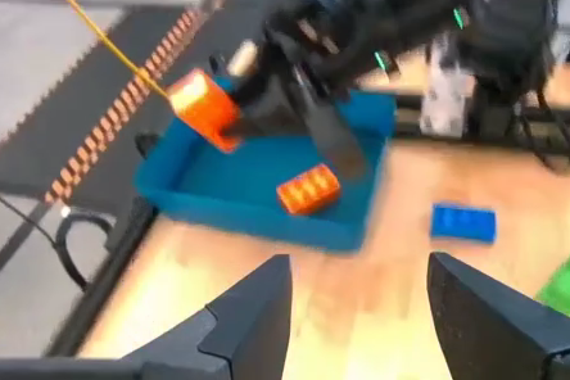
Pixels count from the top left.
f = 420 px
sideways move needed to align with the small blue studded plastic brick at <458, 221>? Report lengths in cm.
About 12.8cm right.
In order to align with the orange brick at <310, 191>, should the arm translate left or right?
Left.
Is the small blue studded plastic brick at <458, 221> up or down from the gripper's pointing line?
Move down.
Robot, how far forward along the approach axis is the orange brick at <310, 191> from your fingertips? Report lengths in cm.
I'd say 33.7cm.
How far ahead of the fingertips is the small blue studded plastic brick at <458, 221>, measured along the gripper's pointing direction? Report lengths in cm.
Something like 29.2cm.
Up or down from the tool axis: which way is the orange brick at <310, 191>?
It's down in the gripper's frame.
